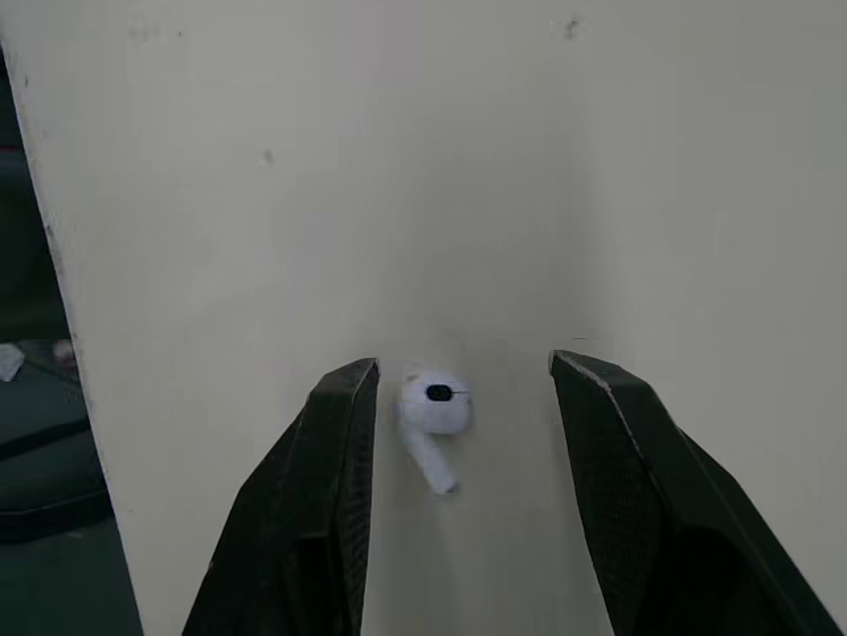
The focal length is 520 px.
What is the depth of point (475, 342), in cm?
12.1
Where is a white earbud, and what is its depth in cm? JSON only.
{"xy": [433, 396], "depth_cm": 11.9}
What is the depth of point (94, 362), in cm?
11.6
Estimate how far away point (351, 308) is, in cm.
11.8
